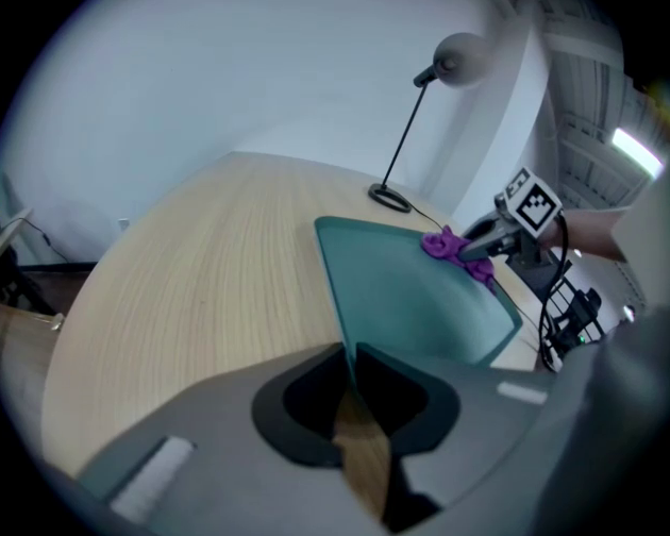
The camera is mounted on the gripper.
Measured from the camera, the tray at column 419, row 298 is 17 cm away.
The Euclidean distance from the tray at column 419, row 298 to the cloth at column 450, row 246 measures 15 cm.
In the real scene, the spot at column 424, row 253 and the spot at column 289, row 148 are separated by 73 cm, point to point.
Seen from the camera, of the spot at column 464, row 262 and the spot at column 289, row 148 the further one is the spot at column 289, row 148.
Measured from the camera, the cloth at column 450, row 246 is 25 cm away.
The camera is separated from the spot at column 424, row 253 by 26 cm.
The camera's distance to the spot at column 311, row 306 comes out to 13 cm.
